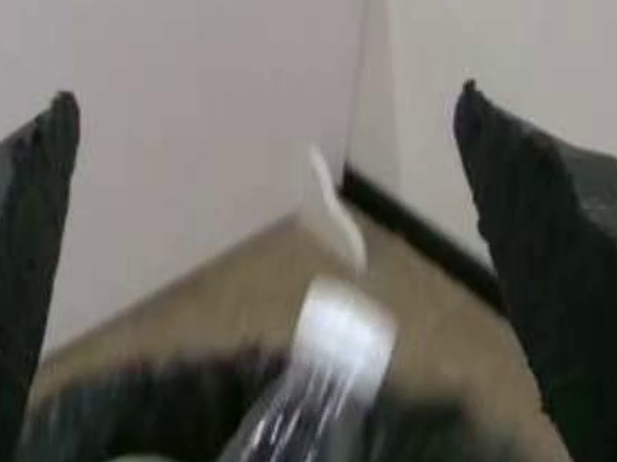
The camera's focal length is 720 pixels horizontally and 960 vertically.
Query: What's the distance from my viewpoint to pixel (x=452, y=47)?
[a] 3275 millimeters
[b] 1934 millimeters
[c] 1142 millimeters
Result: [c]
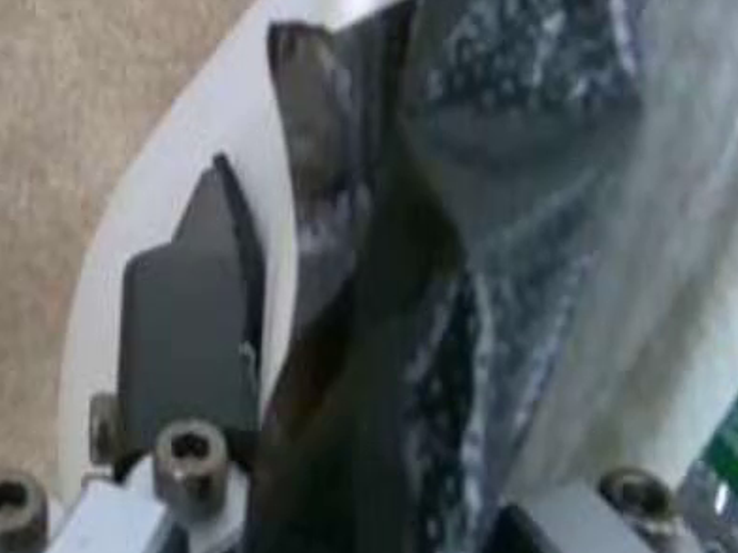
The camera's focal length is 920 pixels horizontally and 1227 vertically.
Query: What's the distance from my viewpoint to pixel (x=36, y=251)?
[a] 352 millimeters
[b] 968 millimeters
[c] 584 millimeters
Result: [c]
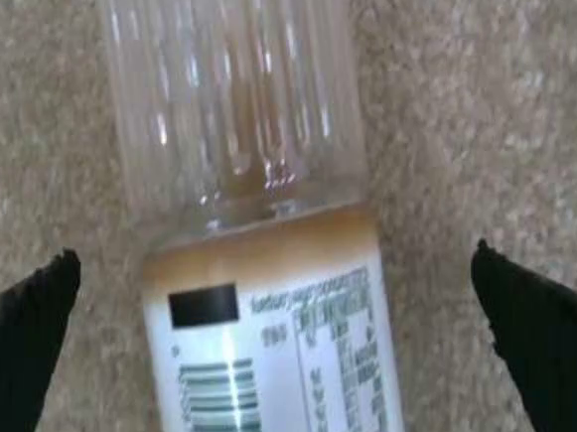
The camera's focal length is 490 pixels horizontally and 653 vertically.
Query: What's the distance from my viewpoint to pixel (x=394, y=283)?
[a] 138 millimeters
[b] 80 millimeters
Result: [a]
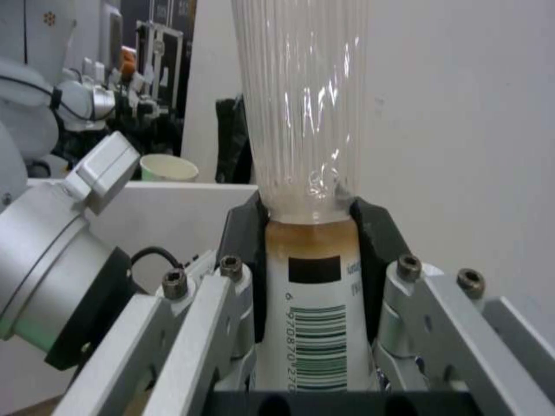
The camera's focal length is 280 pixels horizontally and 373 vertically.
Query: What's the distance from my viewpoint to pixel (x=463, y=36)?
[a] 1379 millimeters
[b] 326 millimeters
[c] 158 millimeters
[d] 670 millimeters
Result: [d]
